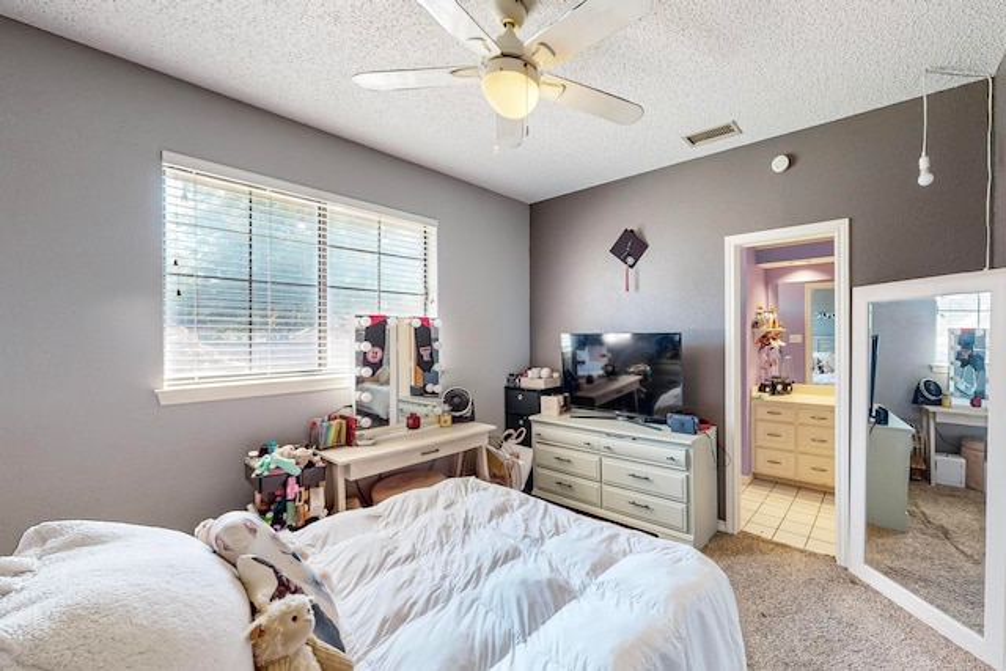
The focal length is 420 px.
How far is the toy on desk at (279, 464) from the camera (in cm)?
213.9
